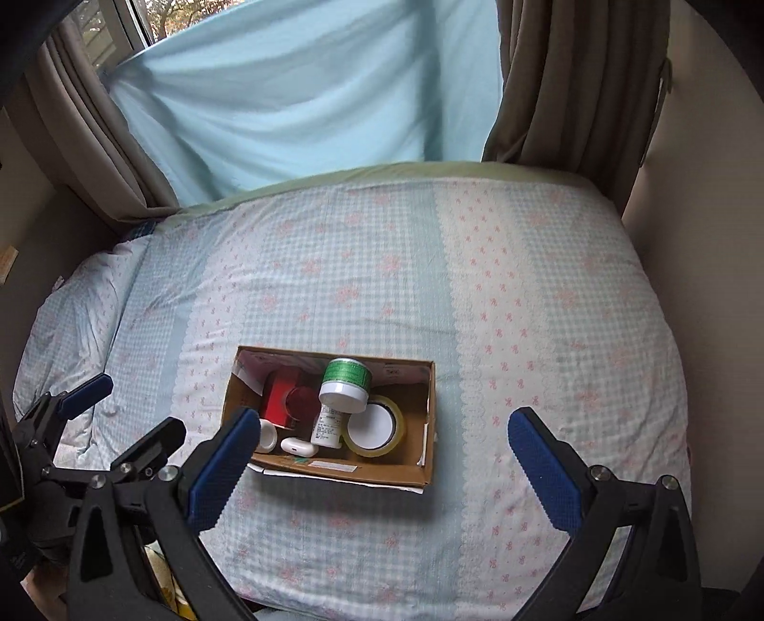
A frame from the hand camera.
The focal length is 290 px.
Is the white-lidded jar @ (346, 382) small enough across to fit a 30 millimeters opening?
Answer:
nope
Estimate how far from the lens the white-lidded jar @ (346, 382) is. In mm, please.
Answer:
389 millimeters
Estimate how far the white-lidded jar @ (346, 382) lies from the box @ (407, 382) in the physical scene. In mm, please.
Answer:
121 millimeters
